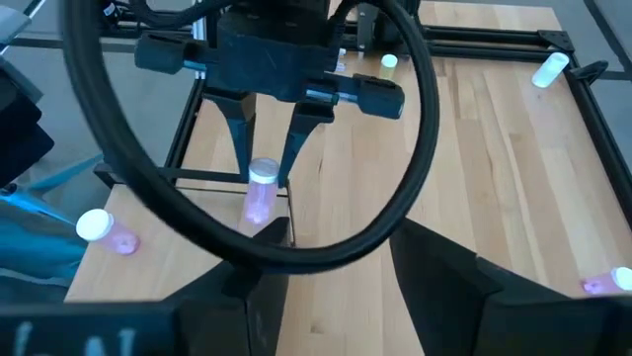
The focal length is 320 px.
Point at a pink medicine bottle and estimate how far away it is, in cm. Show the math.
Position in the image: (261, 193)
Endpoints: (248, 189), (275, 193)
Size in pixels = √((275 - 248)² + (193 - 189)²) = 27 px
Actual size ≈ 2.4 cm
Depth = focal length × actual size / size in pixels = 320 × 2.4 / 27 = 28.4 cm
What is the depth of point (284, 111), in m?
0.60
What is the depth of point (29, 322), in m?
0.03
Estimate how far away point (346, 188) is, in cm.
51.8
